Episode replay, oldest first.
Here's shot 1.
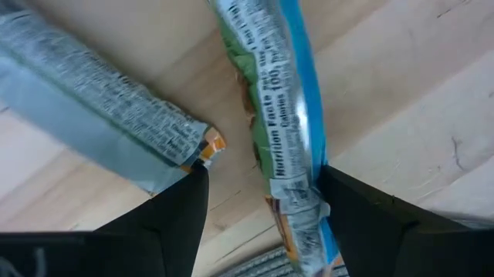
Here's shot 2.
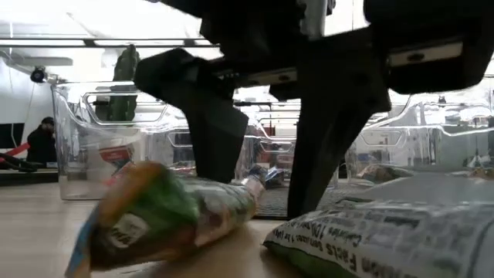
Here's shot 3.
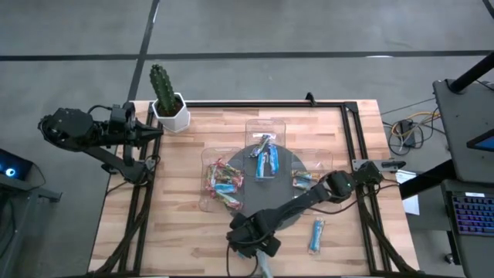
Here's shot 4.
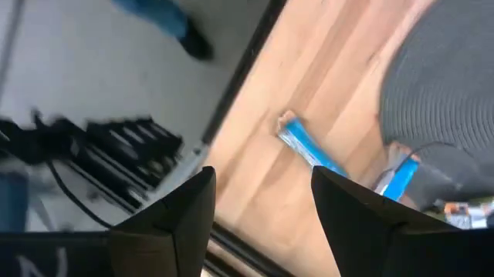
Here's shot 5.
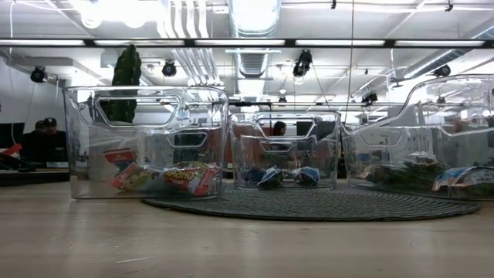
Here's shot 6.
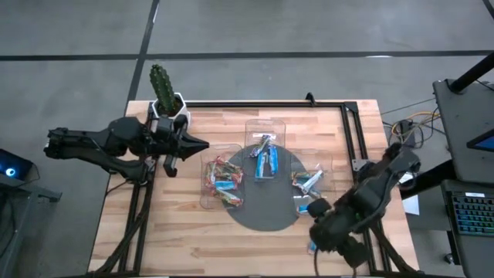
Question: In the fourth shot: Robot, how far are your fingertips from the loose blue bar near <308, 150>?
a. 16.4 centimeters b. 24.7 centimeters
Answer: b.

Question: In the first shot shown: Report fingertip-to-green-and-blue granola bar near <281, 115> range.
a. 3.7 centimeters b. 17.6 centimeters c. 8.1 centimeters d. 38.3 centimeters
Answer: a.

